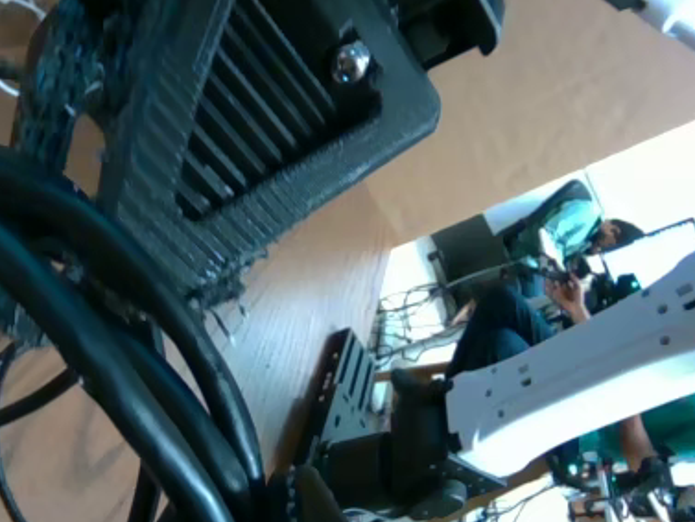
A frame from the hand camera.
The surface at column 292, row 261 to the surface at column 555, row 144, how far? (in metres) 0.451 metres
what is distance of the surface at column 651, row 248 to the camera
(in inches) 127.7 inches
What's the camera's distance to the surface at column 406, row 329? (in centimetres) 334.4 centimetres
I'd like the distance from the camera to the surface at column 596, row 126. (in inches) 34.6 inches
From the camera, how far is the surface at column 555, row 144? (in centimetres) 90.2 centimetres
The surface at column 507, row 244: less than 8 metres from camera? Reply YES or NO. YES
